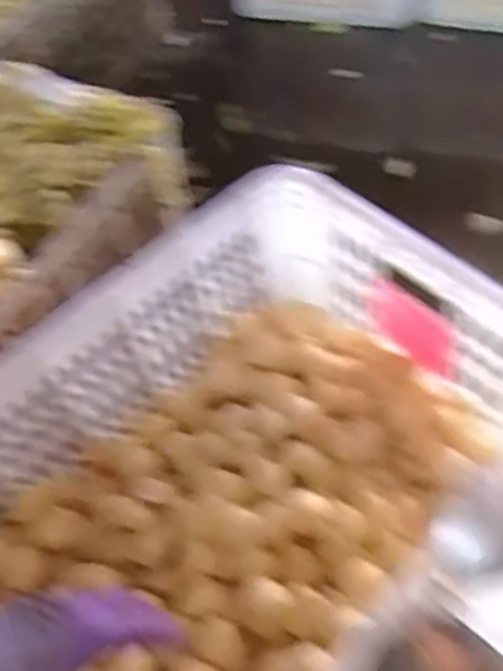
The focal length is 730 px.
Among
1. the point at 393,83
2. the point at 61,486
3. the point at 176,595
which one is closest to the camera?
the point at 176,595

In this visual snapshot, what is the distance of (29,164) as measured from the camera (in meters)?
0.807

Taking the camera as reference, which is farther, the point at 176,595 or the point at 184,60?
the point at 184,60

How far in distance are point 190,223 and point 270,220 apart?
0.088m

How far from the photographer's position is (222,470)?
2.305 feet

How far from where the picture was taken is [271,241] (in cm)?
75.7

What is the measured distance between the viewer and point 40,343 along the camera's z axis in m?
0.640

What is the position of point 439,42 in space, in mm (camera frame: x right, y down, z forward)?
(346, -537, 1261)

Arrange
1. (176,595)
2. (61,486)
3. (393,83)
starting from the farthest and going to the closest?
(393,83)
(61,486)
(176,595)

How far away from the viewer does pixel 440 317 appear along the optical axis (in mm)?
680

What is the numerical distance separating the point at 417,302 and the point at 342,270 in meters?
0.090

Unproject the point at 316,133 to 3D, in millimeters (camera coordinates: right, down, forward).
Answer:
(124, -387, 1346)

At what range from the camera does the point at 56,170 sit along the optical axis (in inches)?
31.31

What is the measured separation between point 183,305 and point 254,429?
138 mm

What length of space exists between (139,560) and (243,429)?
15.0 centimetres

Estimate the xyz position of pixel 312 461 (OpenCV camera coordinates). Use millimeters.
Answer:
(58, 115, 702)

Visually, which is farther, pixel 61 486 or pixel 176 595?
pixel 61 486

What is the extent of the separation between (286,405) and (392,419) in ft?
0.343

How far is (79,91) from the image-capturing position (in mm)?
850

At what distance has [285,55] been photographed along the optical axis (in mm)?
1325

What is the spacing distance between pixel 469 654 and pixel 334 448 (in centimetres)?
49.3

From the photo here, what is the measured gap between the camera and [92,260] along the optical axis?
721 mm
